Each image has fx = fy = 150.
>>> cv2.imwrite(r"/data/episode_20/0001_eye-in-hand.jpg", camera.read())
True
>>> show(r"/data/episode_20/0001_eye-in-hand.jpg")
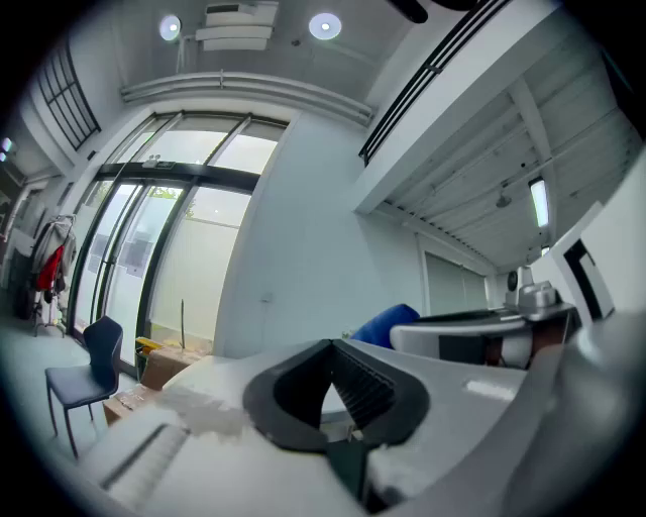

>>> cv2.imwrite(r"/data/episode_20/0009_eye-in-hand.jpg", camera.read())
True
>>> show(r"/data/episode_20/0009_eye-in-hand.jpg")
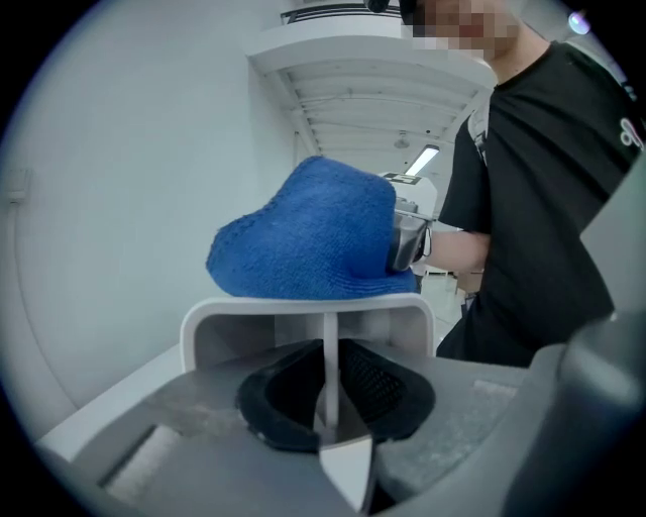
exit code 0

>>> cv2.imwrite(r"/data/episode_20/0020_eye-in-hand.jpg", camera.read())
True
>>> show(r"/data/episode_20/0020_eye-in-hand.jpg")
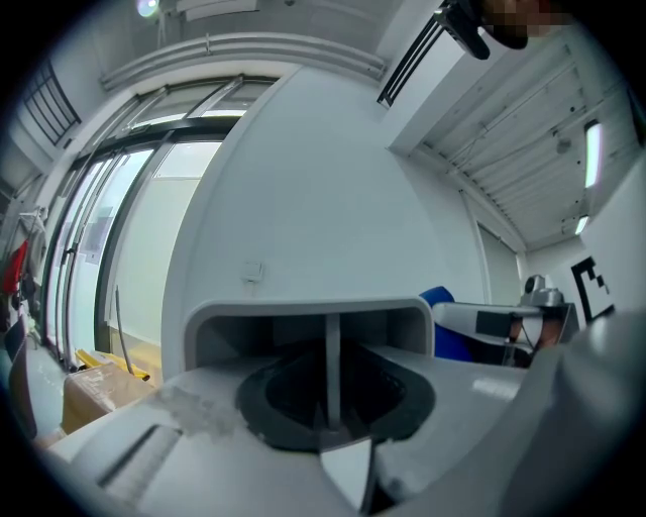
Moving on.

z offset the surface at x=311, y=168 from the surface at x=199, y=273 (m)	0.3
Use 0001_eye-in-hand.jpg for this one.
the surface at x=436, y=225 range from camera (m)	2.1
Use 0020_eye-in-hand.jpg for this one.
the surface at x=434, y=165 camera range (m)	1.1
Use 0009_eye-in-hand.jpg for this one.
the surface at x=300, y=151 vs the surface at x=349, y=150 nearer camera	surface at x=300, y=151
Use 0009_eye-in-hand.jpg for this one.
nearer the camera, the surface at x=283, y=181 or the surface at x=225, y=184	surface at x=225, y=184
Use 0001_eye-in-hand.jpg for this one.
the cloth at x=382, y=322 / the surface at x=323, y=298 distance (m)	1.2
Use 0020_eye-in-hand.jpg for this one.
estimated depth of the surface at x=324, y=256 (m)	0.7
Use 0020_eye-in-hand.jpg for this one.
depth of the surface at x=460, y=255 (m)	1.0
